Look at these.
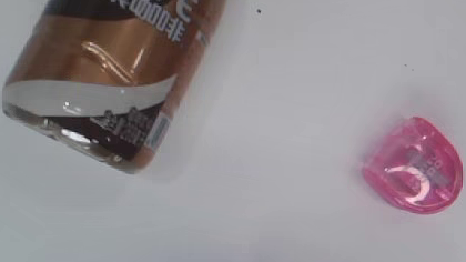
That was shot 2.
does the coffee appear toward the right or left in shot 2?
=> left
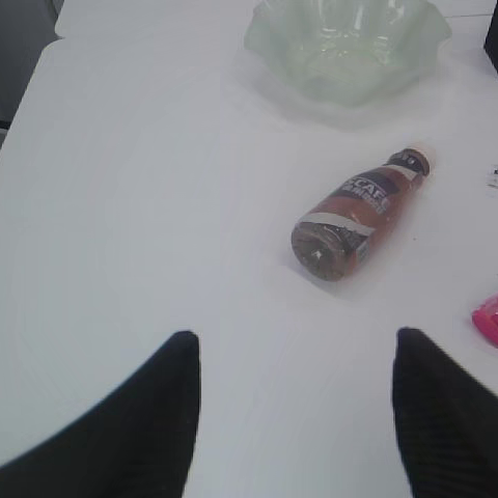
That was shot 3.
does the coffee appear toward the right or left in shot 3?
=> right
